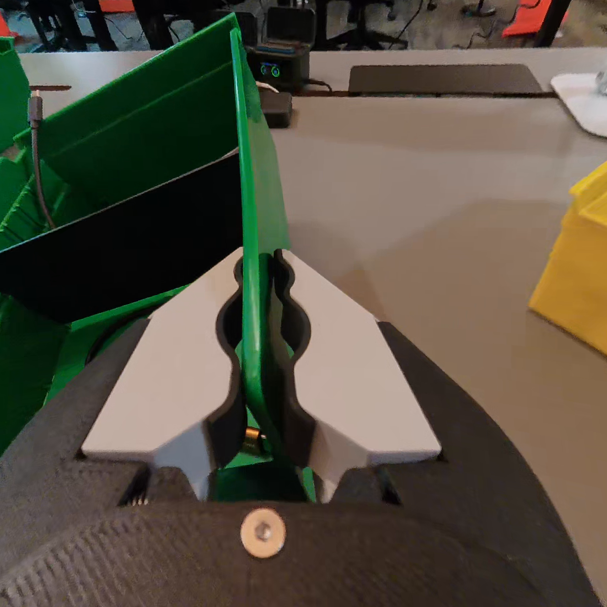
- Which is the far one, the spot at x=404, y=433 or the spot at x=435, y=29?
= spot at x=435, y=29
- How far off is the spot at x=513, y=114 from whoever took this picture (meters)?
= 0.472
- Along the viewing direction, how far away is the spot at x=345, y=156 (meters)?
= 0.424
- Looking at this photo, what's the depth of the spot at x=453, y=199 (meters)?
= 0.374
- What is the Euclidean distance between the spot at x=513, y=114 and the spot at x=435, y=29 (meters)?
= 2.955
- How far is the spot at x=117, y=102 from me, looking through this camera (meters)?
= 0.268
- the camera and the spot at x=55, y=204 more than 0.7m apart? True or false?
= False
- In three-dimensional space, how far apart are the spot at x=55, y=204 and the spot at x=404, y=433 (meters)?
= 0.334
